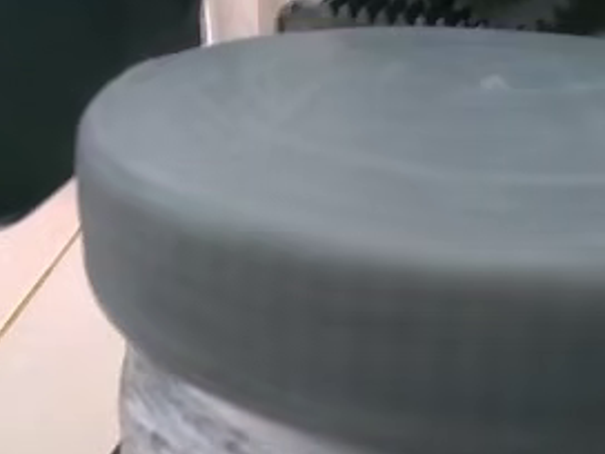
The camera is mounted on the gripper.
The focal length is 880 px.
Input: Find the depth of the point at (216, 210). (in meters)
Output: About 0.056 meters
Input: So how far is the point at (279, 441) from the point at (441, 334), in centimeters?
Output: About 1.3 centimeters
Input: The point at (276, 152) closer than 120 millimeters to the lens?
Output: Yep
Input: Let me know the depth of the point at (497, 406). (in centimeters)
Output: About 5.2 centimeters
